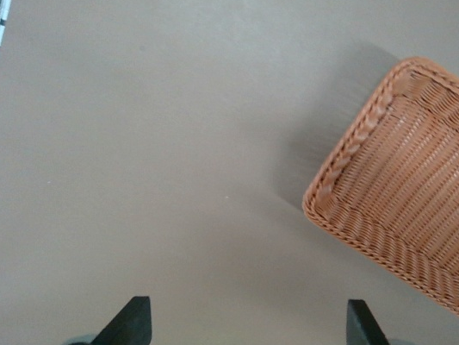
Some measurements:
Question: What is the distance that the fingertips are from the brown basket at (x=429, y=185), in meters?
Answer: About 0.407 meters

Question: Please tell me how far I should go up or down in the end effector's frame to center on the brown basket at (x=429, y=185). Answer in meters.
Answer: 0.043 meters up

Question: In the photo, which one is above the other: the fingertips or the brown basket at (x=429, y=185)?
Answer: The brown basket at (x=429, y=185)

